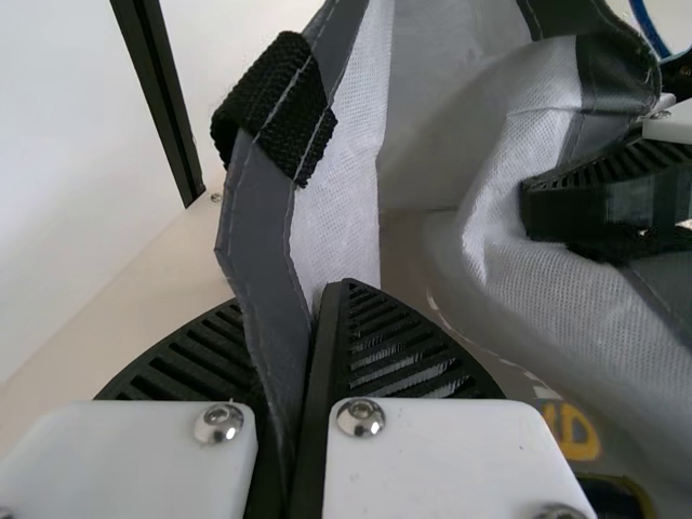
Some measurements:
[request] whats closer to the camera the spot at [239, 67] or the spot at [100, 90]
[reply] spot at [100, 90]
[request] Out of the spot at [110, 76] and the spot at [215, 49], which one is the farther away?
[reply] spot at [215, 49]
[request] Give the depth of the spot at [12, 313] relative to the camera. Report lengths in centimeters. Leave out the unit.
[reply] 36.6
